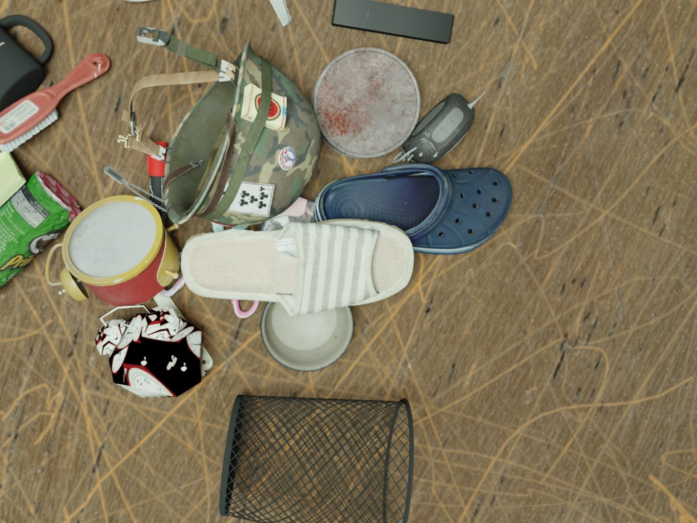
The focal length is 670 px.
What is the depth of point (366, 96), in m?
0.80
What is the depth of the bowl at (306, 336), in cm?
84.6
